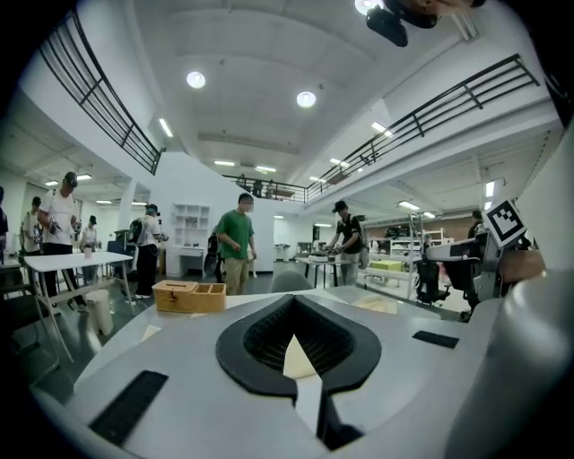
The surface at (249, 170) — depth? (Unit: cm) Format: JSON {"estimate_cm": 838.3}
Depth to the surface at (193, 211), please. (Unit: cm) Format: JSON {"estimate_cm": 331.7}
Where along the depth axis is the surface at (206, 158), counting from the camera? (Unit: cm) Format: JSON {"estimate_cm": 697.5}
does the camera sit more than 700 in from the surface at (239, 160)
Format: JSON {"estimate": false}
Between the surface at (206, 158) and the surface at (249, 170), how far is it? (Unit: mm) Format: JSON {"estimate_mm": 2841}
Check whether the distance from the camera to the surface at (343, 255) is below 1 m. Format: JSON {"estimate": false}
